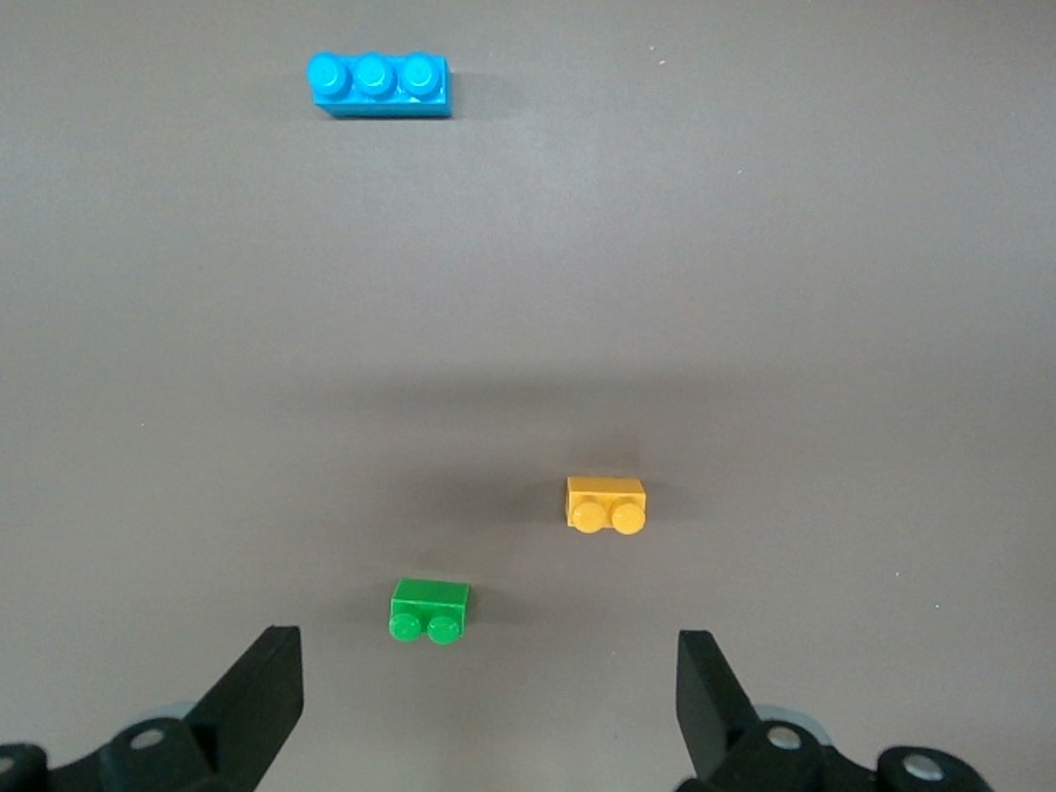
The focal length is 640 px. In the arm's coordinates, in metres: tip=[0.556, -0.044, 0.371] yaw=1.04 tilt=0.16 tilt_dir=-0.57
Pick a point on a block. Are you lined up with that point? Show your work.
Block: pixel (372, 83)
Where the gripper would land: (523, 364)
Offset right in the image ≈ -0.101 m
Offset up in the image ≈ 0.209 m
Image right, in the arm's axes = (cos(yaw), sin(yaw)) = (cos(1.04), sin(1.04)) = (0.506, 0.862)
Image up, in the arm's axes = (-sin(yaw), cos(yaw)) = (-0.862, 0.506)
Move = offset right × image right + offset up × image up = -0.101 × (0.506, 0.862) + 0.209 × (-0.862, 0.506) = (-0.231, 0.019) m
New position = tip + move = (0.556, -0.044) + (-0.231, 0.019) = (0.325, -0.025) m
Distance to move = √((-0.231)² + 0.019²) = 0.232 m
Lined up (within 0.02 m)? 0.232 ≥ 0.02, so no
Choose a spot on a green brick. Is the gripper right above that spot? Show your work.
Green brick: pixel (426, 606)
Where the gripper would land: (523, 364)
Offset right in the image ≈ -0.085 m
Offset up in the image ≈ -0.198 m
Image right, in the arm's axes = (cos(yaw), sin(yaw)) = (cos(1.04), sin(1.04)) = (0.506, 0.862)
Image up, in the arm's axes = (-sin(yaw), cos(yaw)) = (-0.862, 0.506)
Move = offset right × image right + offset up × image up = -0.085 × (0.506, 0.862) + (-0.198) × (-0.862, 0.506) = (0.128, -0.173) m
New position = tip + move = (0.556, -0.044) + (0.128, -0.173) = (0.684, -0.217) m
Distance to move = √(0.128² + (-0.173)²) = 0.215 m
Lined up (within 0.02 m)? 0.215 ≥ 0.02, so no
